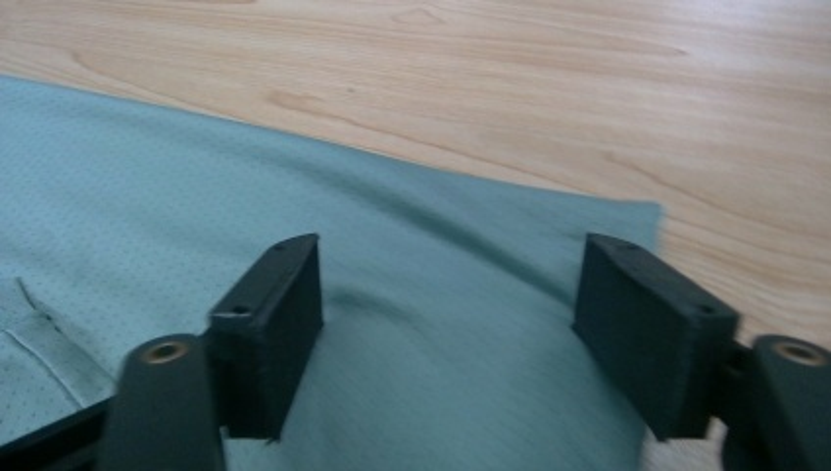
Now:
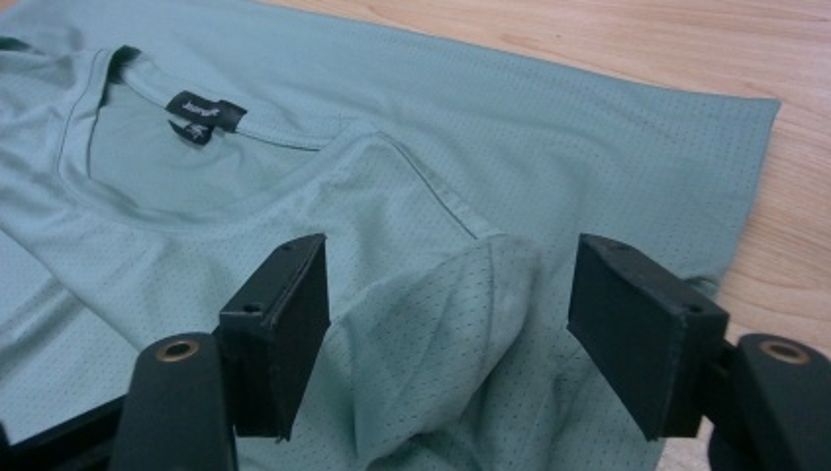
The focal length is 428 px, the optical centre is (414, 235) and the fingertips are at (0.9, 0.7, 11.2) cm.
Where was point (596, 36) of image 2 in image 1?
[404, 87]
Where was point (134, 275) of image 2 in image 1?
out of view
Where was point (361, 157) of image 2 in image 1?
out of view
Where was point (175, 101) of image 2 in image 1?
out of view
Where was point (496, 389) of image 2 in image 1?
out of view
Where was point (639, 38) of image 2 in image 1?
[462, 87]
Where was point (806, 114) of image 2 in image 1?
[685, 200]
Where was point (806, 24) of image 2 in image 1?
[662, 59]
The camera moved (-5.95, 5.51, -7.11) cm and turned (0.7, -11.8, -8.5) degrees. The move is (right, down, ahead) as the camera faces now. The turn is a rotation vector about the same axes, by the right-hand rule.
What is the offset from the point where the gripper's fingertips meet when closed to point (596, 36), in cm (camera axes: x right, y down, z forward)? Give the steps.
Same point in image 1: (404, 87)
Lens distortion: small
Without the rotation = (404, 87) rotated by (-0.7, 11.8, 8.5) degrees = (515, 96)
Parallax in x = 515 − 596 = -81 px
Pixels from centre = 515 − 414 = 101 px
Depth = (focal length × move right − pixels from centre × move ahead) / parallax = (428 × (-5.95) − 101 × (-7.11)) / (-81) = (-2546.6 − (-718.11)) / (-81) = -1828.49 / (-81) = 22.6 cm
Right of the camera = (x − centre x) × depth / focal length = (596 − 414) × 22.6 / 428 = 9.6 cm
Down from the camera = (y − centre y) × depth / focal length = (36 − 235) × 22.6 / 428 = -10.5 cm
From the fingertips = (right, down, depth) − fingertips = (9.6, -10.5, 22.6) − (0.9, 0.7, 11.2) = (8.7, -11.2, 11.4) cm
Between the fingers? no
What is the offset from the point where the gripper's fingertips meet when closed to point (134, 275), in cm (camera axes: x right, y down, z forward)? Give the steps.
Same point in image 1: out of view, so can't triangulate
Estimated depth ≈ 17.5 cm
Right of the camera ≈ -11.6 cm
Down from the camera ≈ 1.7 cm
From the fingertips = (right, down, depth) − fingertips = (-11.6, 1.7, 17.5) − (0.9, 0.7, 11.2) = (-12.5, 1.0, 6.3) cm
Between the fingers? no
